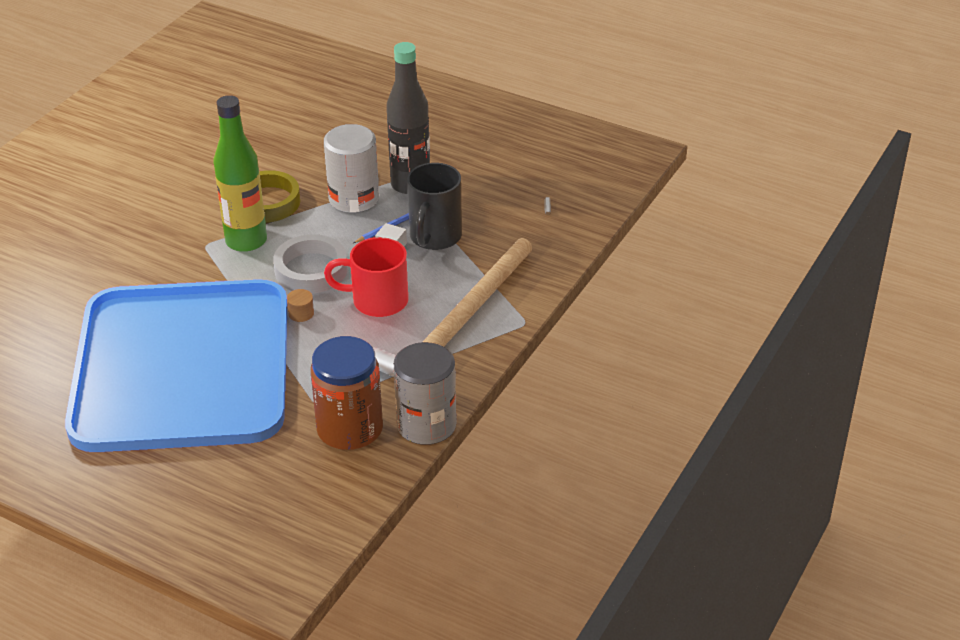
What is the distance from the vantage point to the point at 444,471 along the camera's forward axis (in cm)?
283.3

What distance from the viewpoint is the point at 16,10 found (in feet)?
13.41

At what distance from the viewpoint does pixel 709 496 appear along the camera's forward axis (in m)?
1.78

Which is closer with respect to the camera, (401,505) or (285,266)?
(401,505)

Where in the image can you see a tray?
(180, 366)

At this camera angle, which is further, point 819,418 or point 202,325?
point 819,418

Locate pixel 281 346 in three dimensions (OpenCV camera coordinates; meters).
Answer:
(-0.258, 0.034, 2.026)

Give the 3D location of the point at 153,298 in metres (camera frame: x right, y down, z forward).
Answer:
(-0.444, -0.029, 2.122)

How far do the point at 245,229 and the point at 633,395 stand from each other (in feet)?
3.44

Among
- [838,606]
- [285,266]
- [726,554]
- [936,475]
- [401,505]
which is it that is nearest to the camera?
[401,505]

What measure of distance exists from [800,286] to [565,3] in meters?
2.29

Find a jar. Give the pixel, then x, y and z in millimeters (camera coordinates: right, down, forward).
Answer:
[346,392], at (-157, 85, 1838)

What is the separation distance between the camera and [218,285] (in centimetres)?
212.2

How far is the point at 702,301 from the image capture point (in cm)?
318.5

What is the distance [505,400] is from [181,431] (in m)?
1.12

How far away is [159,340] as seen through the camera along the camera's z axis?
2057 mm

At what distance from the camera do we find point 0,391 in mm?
1992

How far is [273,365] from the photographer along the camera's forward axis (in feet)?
6.62

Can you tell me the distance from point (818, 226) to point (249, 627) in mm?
1996
